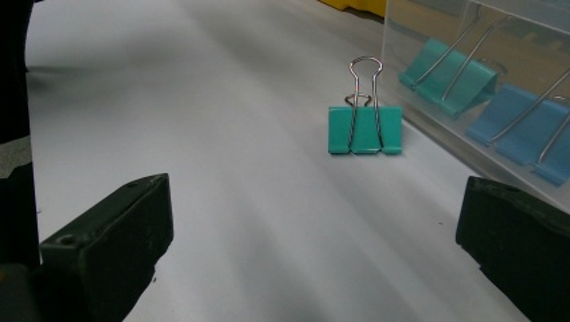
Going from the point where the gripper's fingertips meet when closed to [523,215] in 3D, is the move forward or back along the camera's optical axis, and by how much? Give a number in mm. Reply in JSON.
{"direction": "back", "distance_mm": 49}

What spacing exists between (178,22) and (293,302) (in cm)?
30.8

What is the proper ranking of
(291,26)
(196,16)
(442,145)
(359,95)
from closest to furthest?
(442,145)
(359,95)
(291,26)
(196,16)

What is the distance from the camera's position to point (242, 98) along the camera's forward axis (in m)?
0.220

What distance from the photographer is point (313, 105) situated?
0.672ft

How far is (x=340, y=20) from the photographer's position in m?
0.270

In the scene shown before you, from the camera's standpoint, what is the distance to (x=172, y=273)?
0.143 metres

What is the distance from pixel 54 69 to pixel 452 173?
0.358 meters

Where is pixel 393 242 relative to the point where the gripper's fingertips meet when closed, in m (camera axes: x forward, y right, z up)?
(0.025, 0.043, -0.030)

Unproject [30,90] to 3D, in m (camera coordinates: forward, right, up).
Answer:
(0.268, -0.235, 0.066)

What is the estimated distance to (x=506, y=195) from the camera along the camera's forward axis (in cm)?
6.9

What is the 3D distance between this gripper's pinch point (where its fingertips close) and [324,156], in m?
0.066

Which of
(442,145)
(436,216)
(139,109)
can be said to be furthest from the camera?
(139,109)

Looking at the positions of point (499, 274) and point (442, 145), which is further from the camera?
point (442, 145)

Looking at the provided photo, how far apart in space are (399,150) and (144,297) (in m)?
0.152

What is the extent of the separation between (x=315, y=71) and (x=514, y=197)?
0.182 m

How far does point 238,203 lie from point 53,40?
12.96 inches

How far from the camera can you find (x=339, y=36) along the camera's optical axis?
0.254m

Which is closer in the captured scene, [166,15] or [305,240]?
[305,240]

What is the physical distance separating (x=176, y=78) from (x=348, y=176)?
0.567 feet

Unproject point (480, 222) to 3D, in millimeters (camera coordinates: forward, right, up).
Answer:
(75, 51, -16)

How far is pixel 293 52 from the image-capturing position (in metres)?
0.249

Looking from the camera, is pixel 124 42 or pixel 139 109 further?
pixel 124 42

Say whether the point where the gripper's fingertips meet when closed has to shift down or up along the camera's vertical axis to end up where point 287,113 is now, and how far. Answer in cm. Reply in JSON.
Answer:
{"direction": "up", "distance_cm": 4.2}

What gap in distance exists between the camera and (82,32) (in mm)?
330

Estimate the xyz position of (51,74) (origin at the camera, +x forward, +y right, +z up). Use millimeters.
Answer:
(282, -226, 85)

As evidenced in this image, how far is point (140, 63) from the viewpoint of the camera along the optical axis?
0.272m
